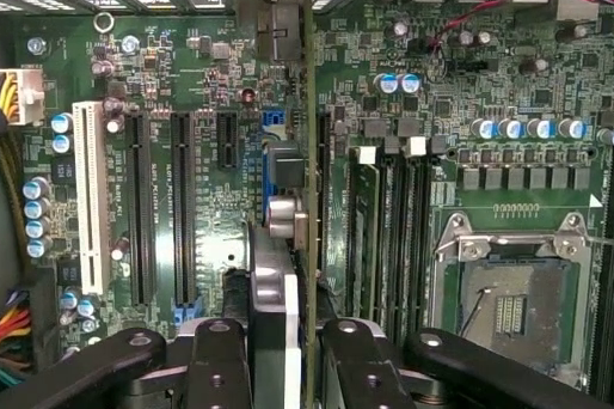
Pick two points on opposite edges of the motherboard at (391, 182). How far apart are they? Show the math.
Real span ≈ 27.4 cm
Edge pixels: (26, 158), (608, 197)
Span in pixels = √((608 − 26)² + (197 − 158)²) = 583 px
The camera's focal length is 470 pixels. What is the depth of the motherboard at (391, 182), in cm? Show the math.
Depth = focal length × real span / span in pixels = 470 × 27.4 / 583 = 22.1 cm
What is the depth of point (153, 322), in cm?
22.5
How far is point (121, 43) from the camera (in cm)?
20.9
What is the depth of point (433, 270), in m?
0.224
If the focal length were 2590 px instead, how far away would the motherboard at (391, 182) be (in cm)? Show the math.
Depth = focal length × real span / span in pixels = 2590 × 27.4 / 583 = 121.7 cm
